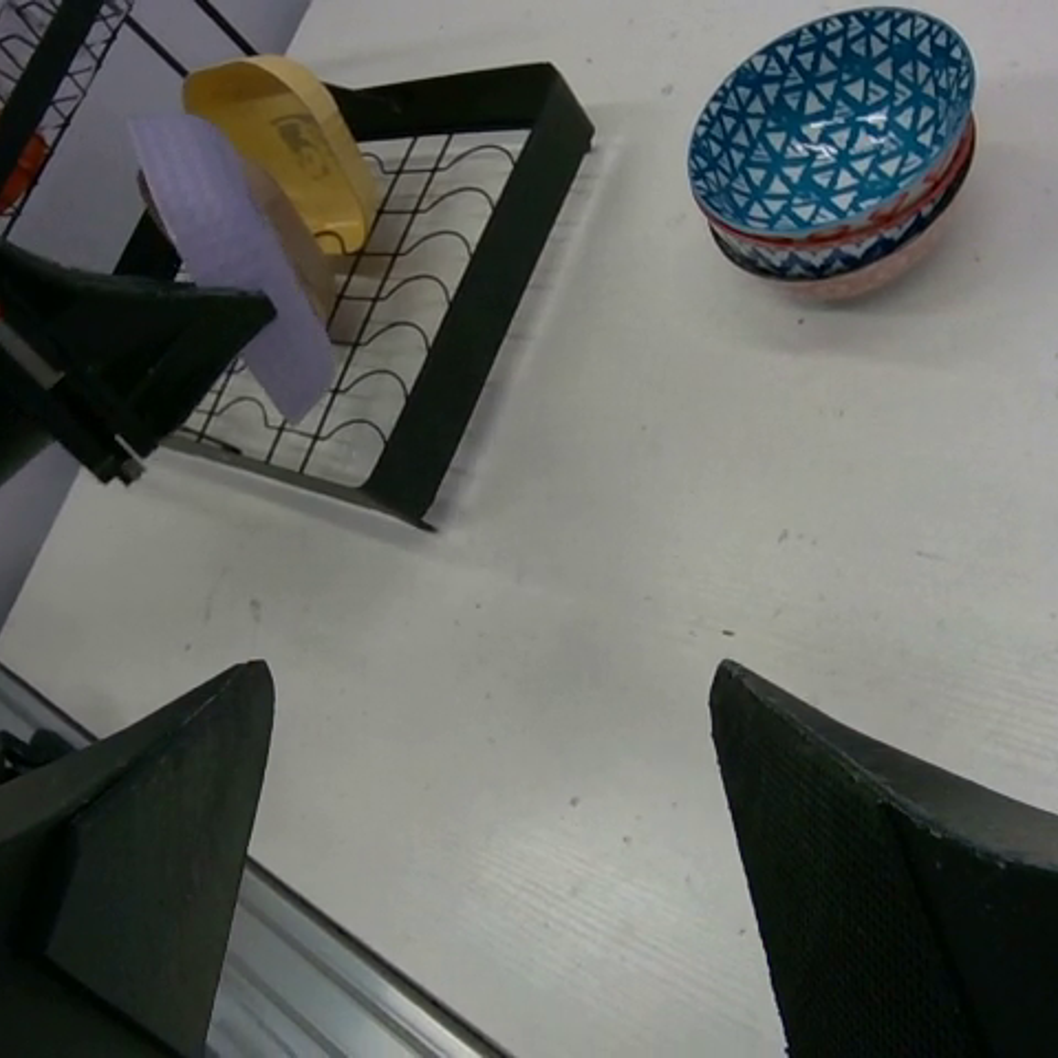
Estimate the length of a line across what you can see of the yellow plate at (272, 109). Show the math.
Physical size ≈ 13.9 cm
Edge pixels: (222, 64), (373, 218)
Size in the image = √((373 − 222)² + (218 − 64)²) = 216 px
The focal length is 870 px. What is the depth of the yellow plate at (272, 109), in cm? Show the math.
Depth = focal length × physical size ÷ size in the image = 870 × 13.9 ÷ 216 = 56.0 cm
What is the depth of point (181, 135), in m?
0.384
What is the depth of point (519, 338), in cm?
53.8
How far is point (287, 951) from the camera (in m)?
0.469
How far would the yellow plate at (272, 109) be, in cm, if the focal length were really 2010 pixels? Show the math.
Depth = focal length × physical size ÷ size in the image = 2010 × 13.9 ÷ 216 = 129.3 cm
